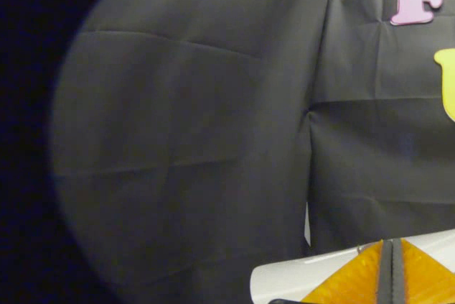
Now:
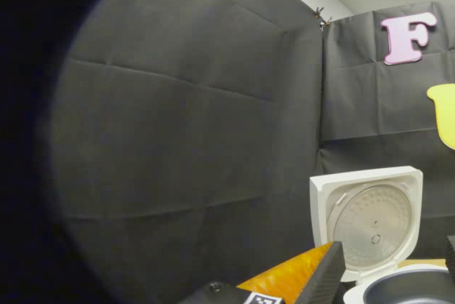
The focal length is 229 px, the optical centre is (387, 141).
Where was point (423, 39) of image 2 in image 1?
[436, 1]
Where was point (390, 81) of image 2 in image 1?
[394, 42]
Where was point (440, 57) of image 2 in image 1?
[454, 21]
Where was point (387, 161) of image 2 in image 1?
[381, 131]
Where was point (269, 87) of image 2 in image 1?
[258, 43]
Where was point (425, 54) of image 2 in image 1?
[438, 17]
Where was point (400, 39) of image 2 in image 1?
[410, 0]
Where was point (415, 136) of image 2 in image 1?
[416, 105]
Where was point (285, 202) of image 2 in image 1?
[262, 168]
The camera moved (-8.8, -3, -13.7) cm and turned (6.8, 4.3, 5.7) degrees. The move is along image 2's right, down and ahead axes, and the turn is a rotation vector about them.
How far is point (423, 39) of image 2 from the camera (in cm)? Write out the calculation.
In image 1: (436, 1)
Lens distortion: too large to triangulate
Depth ≈ 103.7 cm
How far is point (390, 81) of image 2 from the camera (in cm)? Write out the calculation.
In image 1: (394, 42)
Lens distortion: too large to triangulate
Depth ≈ 103.8 cm
